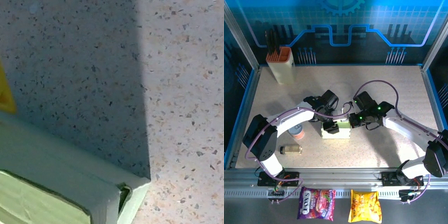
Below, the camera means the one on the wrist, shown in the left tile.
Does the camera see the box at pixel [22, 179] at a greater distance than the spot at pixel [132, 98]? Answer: no
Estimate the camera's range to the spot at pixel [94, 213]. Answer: 0.099 meters
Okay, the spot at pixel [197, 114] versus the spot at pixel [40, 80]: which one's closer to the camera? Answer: the spot at pixel [197, 114]
